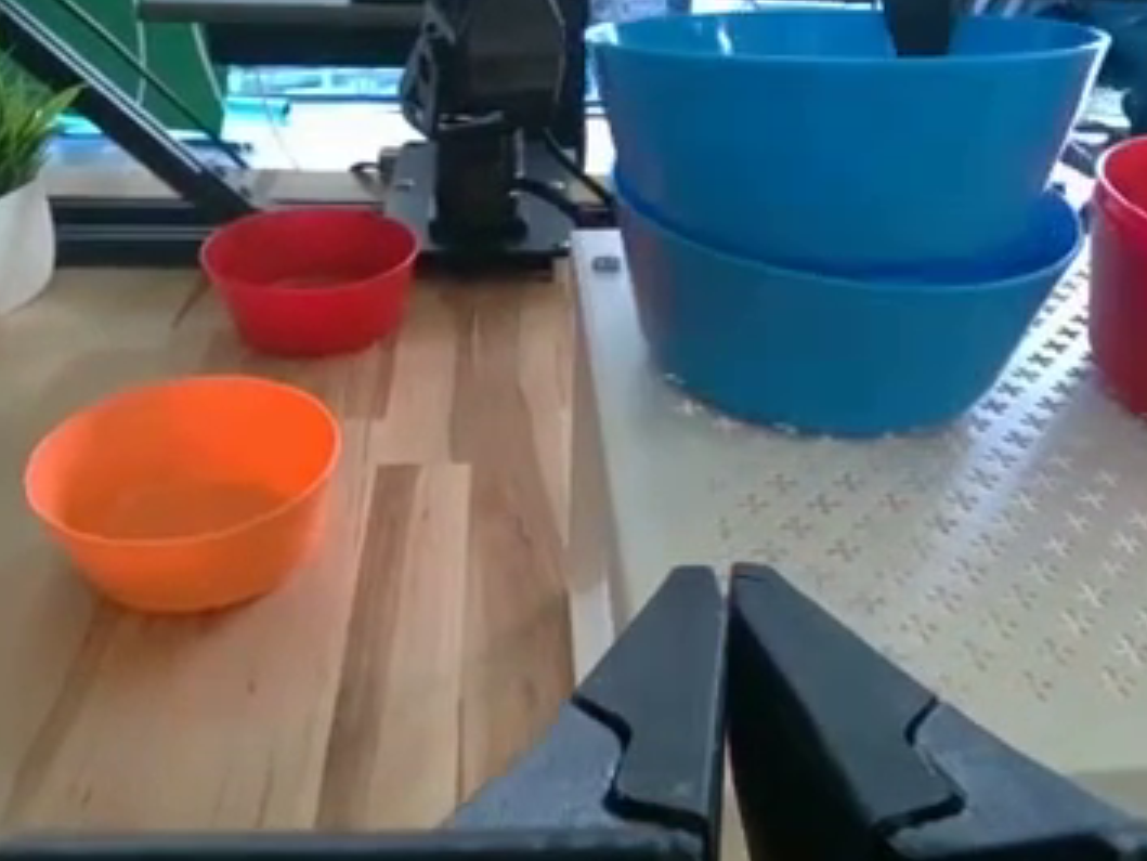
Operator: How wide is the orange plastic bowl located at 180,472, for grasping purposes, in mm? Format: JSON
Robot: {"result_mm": 110}
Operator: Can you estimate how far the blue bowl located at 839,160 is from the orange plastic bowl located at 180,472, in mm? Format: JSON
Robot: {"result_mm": 353}
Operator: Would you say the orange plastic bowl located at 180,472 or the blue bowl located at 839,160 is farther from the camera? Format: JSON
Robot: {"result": "orange plastic bowl"}
